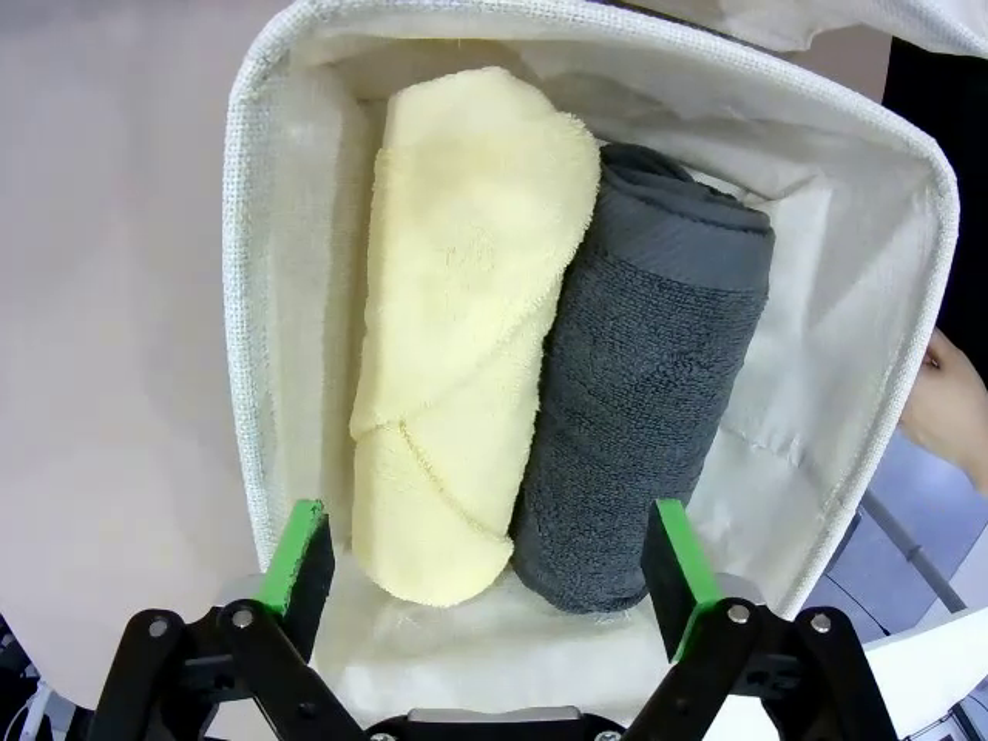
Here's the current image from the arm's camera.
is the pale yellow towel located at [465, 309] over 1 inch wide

yes

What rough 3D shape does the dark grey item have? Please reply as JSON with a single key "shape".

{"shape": "cylinder"}

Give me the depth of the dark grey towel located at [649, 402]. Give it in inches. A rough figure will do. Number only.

8

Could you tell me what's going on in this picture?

A gripper with green-tipped jaws is held above an off-white fabric basket. Inside, a pale yellow towel and a dark grey towel lie rolled up side by side. Part of a person's hand shows at the right edge.

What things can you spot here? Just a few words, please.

Two towels, a fabric-lined basket, gripper jaws, part of a hand

